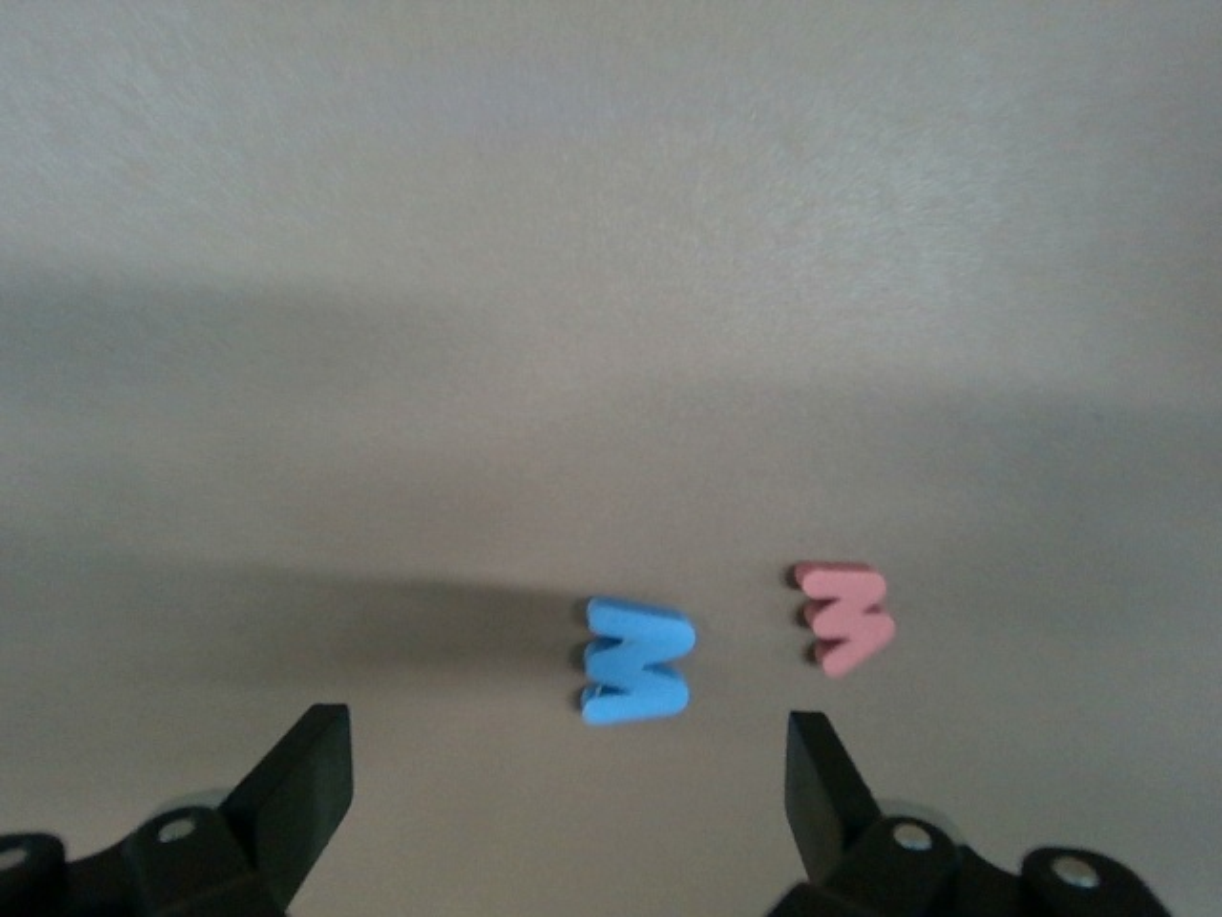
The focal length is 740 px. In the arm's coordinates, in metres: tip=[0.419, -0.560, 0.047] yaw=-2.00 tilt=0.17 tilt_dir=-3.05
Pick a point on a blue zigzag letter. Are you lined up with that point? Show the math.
Blue zigzag letter: at (642, 639)
Going straight down, the gripper lands at: (565, 633)
Offset right in the picture ≈ 0.022 m
Offset up in the picture ≈ 0.001 m
Picture right, in the arm's axes = (cos(yaw), sin(yaw)) = (cos(-2.00), sin(-2.00)) = (-0.416, -0.909)
Picture up, in the arm's axes = (-sin(yaw), cos(yaw)) = (0.909, -0.416)
Move = offset right × picture right + offset up × picture up = 0.022 × (-0.416, -0.909) + 0.001 × (0.909, -0.416) = (-0.008, -0.020) m
New position = tip + move = (0.419, -0.560) + (-0.008, -0.020) = (0.411, -0.580) m
Distance to move = √((-0.008)² + (-0.020)²) = 0.022 m
Lined up (within 0.02 m)? 0.022 ≥ 0.02, so no
